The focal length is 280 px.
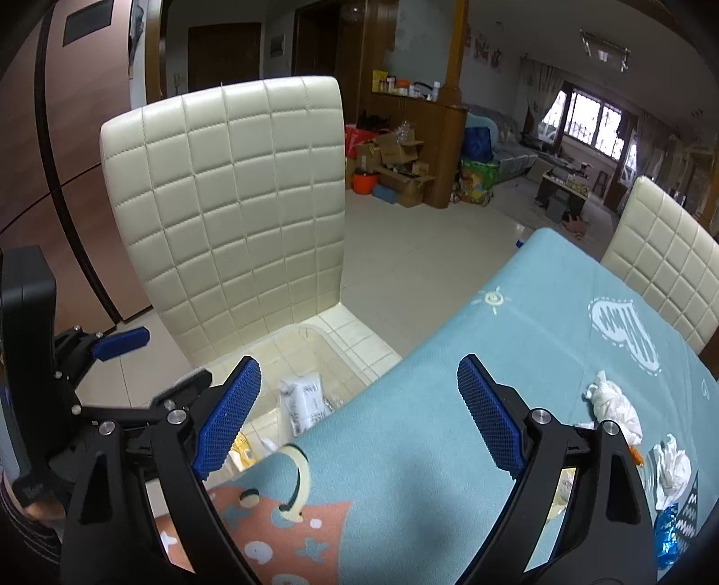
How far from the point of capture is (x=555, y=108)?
11.167 ft

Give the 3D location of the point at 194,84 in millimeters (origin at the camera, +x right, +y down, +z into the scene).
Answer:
(-2068, -2570, 2311)

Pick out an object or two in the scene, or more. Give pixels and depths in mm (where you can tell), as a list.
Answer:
- light-blue patterned cloth (517,324): 251 mm
- blue foil wrapper (669,535)

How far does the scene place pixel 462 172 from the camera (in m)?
2.186

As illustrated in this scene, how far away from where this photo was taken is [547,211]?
7.832ft

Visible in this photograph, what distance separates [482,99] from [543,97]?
1.793 m

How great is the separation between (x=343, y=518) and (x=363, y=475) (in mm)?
32

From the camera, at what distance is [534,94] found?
3.513 metres

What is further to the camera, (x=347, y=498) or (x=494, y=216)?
(x=494, y=216)

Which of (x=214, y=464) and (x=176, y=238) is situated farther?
(x=176, y=238)

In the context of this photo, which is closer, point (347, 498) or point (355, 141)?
point (347, 498)

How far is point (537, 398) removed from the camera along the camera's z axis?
0.614ft

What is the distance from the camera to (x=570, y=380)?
199mm

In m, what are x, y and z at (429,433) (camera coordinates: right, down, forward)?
(0.049, 0.101, 0.170)

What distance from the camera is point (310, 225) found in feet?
1.593

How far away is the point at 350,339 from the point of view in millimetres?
609

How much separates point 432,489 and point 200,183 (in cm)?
43.4

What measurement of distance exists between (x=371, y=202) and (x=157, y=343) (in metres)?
1.783
